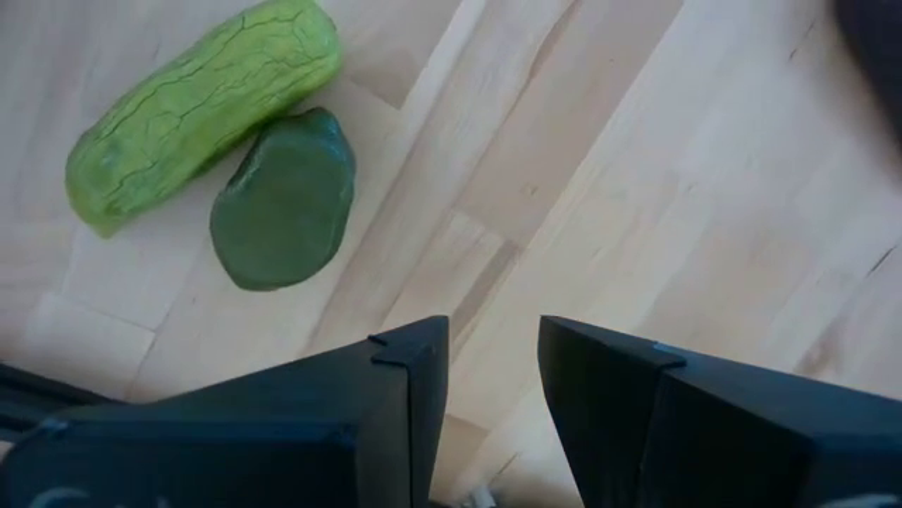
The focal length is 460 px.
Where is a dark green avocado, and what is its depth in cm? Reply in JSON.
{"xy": [286, 196], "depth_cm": 17.2}
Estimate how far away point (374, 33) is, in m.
0.200
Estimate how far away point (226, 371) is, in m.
0.226
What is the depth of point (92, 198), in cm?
16.7
